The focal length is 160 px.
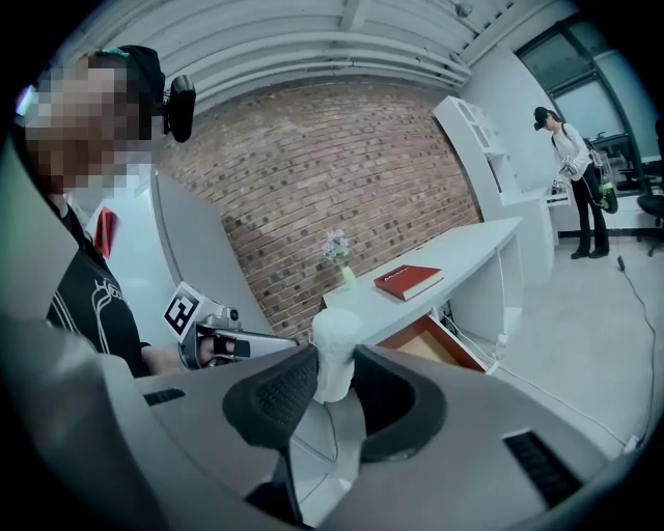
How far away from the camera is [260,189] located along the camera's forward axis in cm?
91.5

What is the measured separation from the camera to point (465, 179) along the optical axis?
125.9 cm

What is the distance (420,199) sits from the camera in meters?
1.144

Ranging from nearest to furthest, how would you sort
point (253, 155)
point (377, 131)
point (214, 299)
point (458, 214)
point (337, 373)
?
point (337, 373)
point (214, 299)
point (253, 155)
point (377, 131)
point (458, 214)

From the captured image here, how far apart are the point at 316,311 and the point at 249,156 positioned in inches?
46.93

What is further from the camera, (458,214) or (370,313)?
(458,214)

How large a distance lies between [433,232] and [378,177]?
2.118 feet

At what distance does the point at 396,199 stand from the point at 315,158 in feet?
2.210

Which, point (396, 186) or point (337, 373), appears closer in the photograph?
point (337, 373)

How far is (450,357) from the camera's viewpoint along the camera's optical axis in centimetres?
46.7

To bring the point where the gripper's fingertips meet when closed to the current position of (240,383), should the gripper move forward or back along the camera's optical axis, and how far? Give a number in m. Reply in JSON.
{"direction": "back", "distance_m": 0.052}

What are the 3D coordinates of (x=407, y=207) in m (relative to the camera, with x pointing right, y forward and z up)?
(0.570, 1.122, 0.457)

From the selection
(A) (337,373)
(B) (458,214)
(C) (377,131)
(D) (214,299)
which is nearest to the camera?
(A) (337,373)

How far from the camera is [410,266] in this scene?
0.672m

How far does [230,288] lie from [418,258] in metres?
1.010

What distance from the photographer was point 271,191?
0.930m

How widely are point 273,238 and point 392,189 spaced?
0.946 metres

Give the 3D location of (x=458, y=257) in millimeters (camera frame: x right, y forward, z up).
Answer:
(560, 601, 38)

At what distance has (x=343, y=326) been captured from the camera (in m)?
0.106

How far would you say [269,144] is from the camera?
901mm

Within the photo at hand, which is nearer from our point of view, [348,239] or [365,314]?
[365,314]

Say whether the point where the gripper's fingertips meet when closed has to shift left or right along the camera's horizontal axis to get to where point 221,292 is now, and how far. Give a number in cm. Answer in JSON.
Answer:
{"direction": "left", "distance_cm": 44.9}

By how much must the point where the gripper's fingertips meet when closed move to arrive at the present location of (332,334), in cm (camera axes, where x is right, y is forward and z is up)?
(0.5, -0.3, 0.5)

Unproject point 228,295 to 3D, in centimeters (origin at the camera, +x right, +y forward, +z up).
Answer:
(-46.1, 59.6, -12.7)

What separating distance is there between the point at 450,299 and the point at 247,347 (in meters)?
1.414

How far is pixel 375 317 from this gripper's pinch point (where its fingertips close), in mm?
414

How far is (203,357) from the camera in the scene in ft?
0.499
